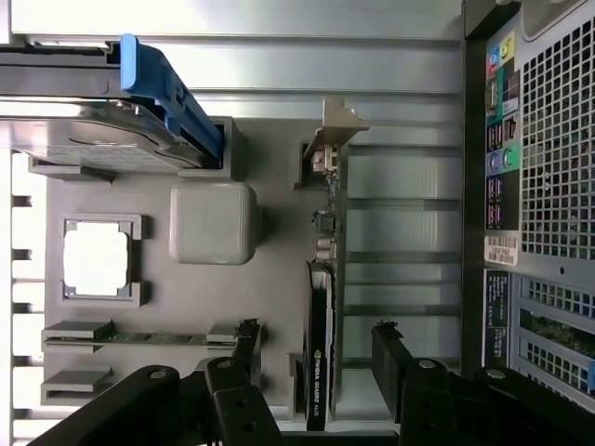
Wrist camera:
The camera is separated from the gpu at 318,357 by 0.192 meters.
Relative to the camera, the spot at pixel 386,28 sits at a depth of 0.270 meters.
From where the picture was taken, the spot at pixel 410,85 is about 0.270 meters away.
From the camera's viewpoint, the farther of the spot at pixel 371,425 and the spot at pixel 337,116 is the spot at pixel 371,425.
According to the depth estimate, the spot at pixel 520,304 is 0.247 meters from the camera.
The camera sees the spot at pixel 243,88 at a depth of 0.271 meters.
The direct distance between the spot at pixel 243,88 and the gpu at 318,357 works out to 0.196 meters.
